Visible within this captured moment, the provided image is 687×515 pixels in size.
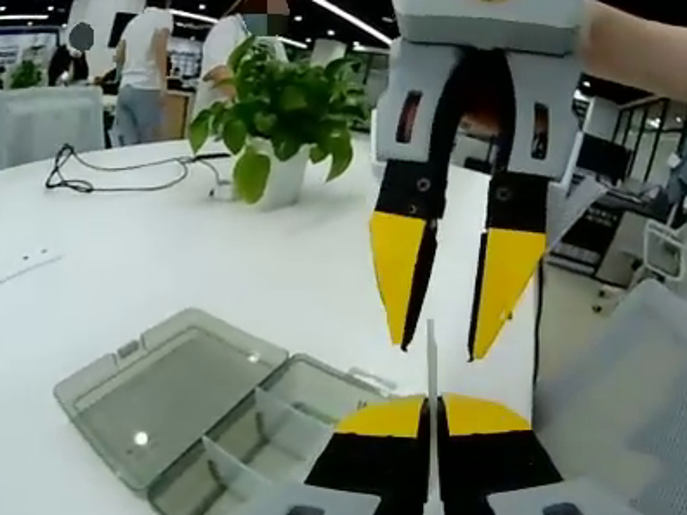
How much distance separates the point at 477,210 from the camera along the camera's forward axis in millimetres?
948

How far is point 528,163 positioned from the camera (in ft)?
0.380

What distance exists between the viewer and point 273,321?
0.373 meters

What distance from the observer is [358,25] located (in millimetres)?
4881

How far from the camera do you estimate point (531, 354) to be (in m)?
0.369

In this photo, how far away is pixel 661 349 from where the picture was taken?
196 mm

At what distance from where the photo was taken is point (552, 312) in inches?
79.67

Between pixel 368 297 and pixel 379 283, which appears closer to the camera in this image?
pixel 379 283

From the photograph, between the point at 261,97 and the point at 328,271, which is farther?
the point at 261,97

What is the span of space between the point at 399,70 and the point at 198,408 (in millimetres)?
235

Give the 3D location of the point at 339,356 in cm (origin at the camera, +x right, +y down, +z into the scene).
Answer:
(-0.7, 9.3, 33.9)

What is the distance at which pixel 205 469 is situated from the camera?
0.184 metres

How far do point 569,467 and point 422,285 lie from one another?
251 millimetres

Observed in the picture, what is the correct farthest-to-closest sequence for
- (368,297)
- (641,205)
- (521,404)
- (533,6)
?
(641,205) > (368,297) > (521,404) > (533,6)

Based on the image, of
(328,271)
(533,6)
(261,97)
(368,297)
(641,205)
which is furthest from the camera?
(641,205)

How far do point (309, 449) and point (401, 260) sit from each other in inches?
7.10

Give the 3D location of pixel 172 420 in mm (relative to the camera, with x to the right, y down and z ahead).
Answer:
(-119, 106, 207)

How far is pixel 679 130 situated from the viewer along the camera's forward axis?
2914mm

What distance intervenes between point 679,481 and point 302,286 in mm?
425

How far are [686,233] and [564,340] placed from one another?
4.293 feet

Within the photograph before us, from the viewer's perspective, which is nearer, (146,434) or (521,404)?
(146,434)

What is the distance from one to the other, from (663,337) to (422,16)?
282mm

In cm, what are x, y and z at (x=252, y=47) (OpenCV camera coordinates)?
(-20.1, -39.9, 62.3)
